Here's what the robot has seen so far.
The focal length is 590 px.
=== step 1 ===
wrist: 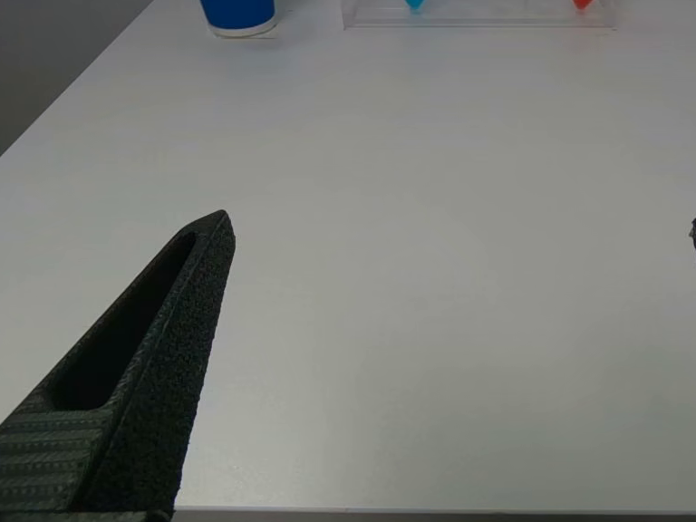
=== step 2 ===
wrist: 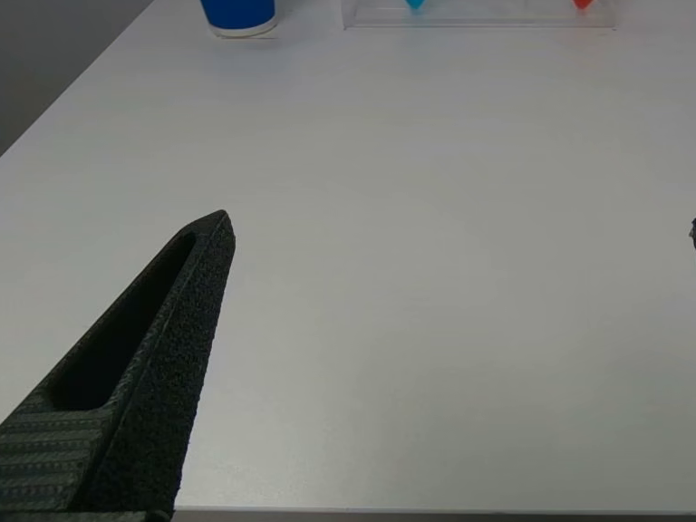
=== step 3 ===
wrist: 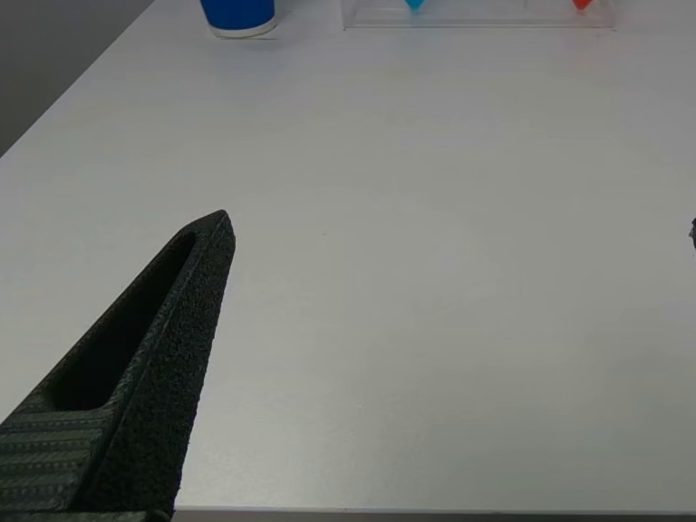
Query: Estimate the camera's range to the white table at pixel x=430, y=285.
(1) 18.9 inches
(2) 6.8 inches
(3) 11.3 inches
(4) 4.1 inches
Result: (3)
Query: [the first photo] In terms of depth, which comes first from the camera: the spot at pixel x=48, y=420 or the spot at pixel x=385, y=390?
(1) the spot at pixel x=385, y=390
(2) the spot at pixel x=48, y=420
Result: (2)
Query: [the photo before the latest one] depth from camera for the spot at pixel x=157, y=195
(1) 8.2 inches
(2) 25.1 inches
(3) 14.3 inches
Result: (3)
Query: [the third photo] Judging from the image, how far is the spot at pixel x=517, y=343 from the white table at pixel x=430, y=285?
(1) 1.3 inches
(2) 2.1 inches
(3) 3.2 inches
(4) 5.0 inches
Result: (2)
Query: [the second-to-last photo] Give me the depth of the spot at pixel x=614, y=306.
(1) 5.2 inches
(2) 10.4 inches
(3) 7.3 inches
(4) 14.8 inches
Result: (2)
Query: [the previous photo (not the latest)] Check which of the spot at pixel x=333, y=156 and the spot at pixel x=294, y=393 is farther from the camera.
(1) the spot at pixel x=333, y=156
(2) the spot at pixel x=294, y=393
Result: (1)
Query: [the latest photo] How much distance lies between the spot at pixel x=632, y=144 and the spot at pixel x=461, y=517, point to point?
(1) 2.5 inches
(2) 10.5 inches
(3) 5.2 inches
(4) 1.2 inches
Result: (2)
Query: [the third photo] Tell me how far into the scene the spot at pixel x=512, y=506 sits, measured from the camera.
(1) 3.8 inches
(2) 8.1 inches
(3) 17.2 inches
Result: (2)
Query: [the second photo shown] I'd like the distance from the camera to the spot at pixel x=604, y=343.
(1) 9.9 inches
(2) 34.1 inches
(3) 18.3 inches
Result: (1)
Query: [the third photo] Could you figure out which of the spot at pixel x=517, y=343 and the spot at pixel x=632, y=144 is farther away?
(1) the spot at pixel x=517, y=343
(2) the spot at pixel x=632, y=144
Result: (2)
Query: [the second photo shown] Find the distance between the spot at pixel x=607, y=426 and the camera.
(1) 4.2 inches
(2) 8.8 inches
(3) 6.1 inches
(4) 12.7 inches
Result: (2)
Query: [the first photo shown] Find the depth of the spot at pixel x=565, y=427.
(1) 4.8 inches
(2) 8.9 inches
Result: (2)
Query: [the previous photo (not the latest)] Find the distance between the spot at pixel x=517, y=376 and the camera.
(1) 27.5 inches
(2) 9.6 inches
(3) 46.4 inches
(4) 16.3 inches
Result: (2)
